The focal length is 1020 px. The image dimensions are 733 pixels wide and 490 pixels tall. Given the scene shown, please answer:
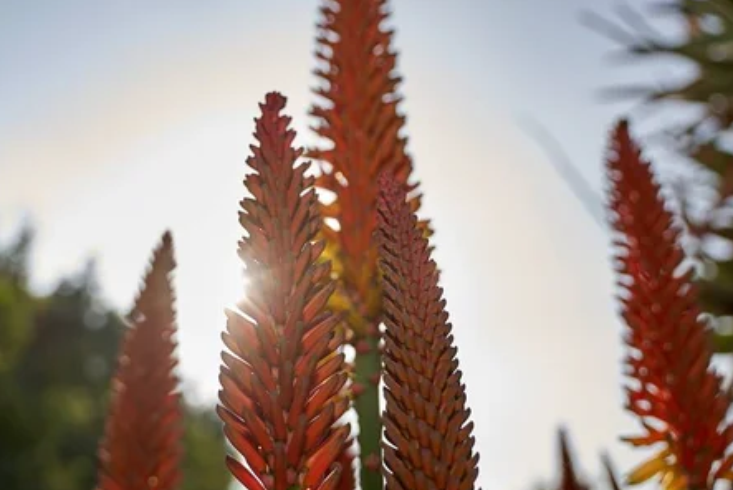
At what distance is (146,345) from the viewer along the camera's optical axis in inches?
45.0

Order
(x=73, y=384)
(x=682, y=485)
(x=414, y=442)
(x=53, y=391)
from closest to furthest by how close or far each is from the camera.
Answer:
(x=414, y=442) < (x=682, y=485) < (x=53, y=391) < (x=73, y=384)

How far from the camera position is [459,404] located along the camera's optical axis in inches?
28.9

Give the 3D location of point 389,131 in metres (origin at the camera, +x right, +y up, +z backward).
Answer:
(0.02, 0.12, -1.04)

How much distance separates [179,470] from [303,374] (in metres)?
0.49

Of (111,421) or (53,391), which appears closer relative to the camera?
(111,421)

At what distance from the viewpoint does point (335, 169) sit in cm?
107

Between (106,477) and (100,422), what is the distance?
124 feet

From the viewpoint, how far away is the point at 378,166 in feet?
3.40

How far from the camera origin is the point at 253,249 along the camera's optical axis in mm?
748

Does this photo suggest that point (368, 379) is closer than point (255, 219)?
No

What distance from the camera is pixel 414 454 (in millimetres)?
733

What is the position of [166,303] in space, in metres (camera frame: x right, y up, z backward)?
(-0.23, -0.07, -1.16)

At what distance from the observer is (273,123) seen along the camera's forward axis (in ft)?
2.62

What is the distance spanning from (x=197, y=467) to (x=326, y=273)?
112 feet

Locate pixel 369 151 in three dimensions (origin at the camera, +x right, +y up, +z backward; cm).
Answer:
(0, 9, -104)

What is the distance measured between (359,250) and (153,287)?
29 cm

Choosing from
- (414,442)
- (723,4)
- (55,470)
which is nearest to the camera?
(414,442)

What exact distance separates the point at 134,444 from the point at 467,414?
1.62 feet

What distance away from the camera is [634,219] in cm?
102

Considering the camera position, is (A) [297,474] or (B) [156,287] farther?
(B) [156,287]

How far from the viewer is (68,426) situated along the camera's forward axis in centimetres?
3178

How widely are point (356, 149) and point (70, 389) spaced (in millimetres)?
40189
